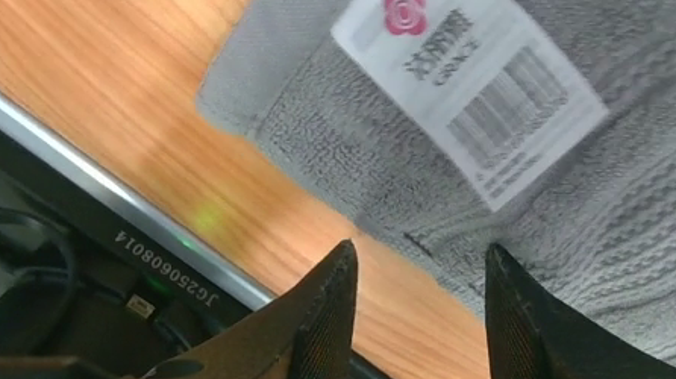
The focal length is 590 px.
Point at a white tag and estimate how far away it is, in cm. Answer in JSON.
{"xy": [467, 79], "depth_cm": 12.5}
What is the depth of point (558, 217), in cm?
14.1
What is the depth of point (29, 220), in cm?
16.6
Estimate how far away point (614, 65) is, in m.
0.116
